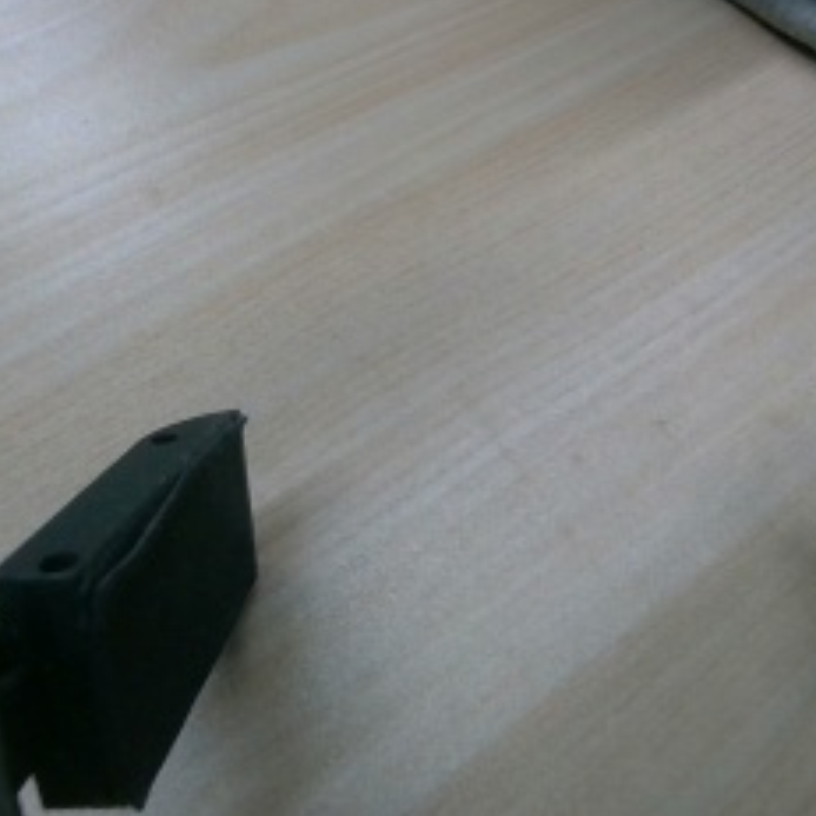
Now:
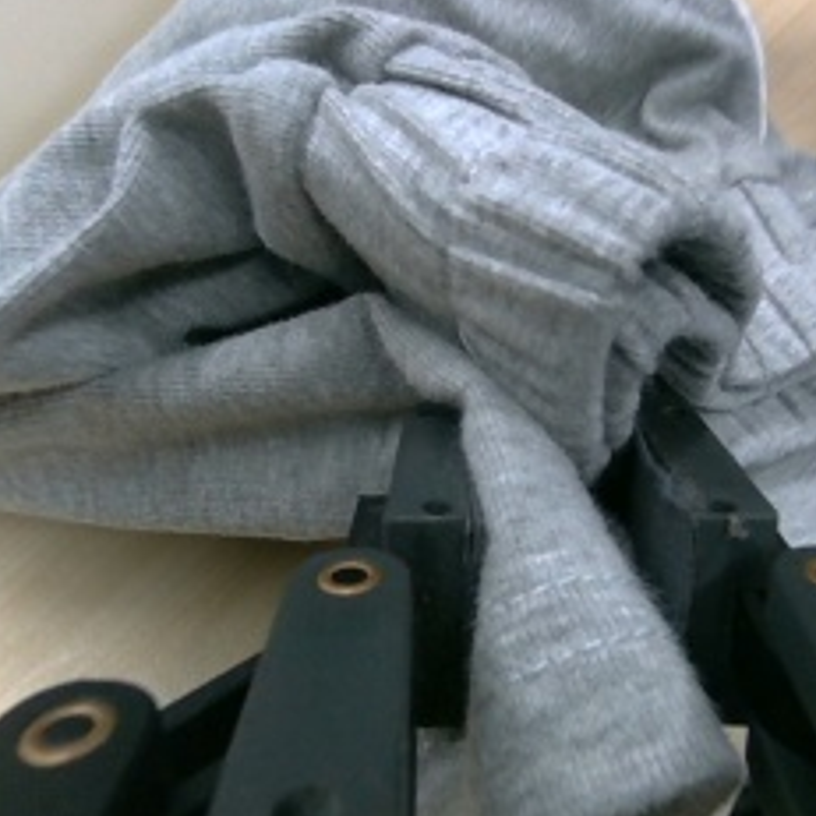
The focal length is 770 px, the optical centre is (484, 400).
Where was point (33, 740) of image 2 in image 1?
on the gripper
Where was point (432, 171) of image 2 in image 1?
out of view
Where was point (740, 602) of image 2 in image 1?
on the gripper
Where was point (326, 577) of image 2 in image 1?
on the gripper
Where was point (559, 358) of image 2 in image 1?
out of view
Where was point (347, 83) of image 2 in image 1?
out of view
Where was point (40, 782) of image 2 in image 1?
on the gripper
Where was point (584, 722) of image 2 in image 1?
out of view
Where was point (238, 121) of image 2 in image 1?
out of view
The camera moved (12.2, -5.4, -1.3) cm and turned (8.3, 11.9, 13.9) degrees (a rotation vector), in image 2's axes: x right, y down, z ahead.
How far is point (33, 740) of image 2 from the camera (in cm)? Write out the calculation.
Match in image 1: it moves with the camera, so can't triangulate
Depth ≈ 5.6 cm
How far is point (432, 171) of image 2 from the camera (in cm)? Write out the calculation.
Match in image 1: out of view, so can't triangulate
Depth ≈ 9.2 cm
